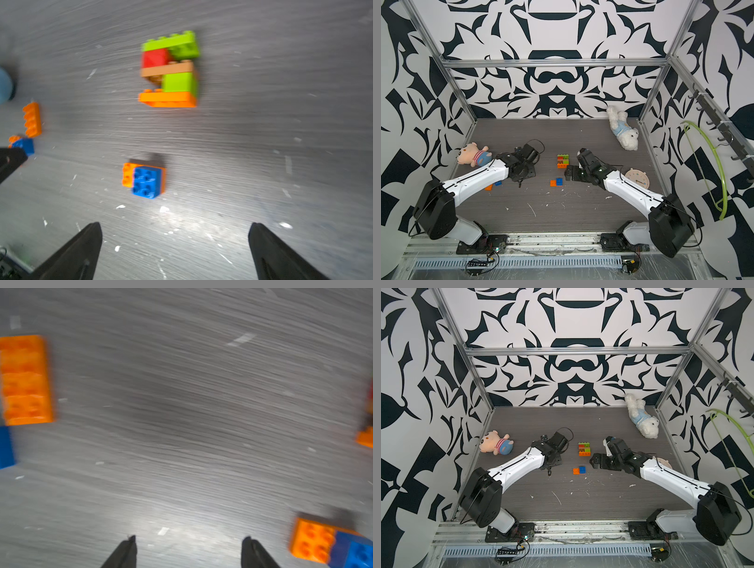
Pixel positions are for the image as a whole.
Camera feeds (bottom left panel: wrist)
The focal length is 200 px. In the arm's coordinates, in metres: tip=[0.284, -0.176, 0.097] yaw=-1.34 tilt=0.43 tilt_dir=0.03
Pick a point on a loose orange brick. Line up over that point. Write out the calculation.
Loose orange brick: pixel (23, 379)
Going straight down, the gripper lands at: (177, 495)
Offset right in the picture ≈ -0.119 m
Offset up in the picture ≈ 0.093 m
Picture right, in the arm's axes = (cos(yaw), sin(yaw)) = (cos(-1.34), sin(-1.34)) = (0.229, -0.973)
Picture up, in the arm's axes = (-sin(yaw), cos(yaw)) = (0.973, 0.229)
Move = offset right · picture right + offset up · picture up = -0.119 · (0.229, -0.973) + 0.093 · (0.973, 0.229) = (0.063, 0.137) m
Target = tip + move = (0.284, -0.176) + (0.063, 0.137) = (0.347, -0.039) m
Length of the move = √(0.063² + 0.137²) = 0.151 m
Lined up to begin with (within 0.02 m)? 0.151 ≥ 0.02, so no
